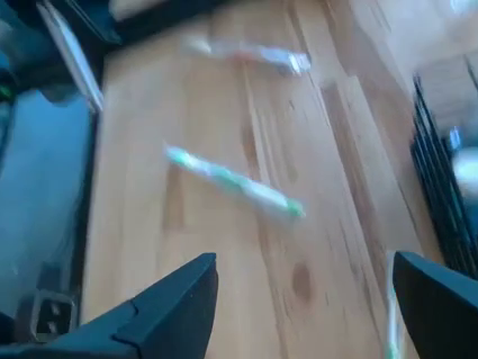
Question: how far is the toothbrush @ (231, 180) away from the gripper tips
A. 59.3 inches
B. 11.8 inches
C. 34.6 inches
D. 20.2 inches
Answer: B

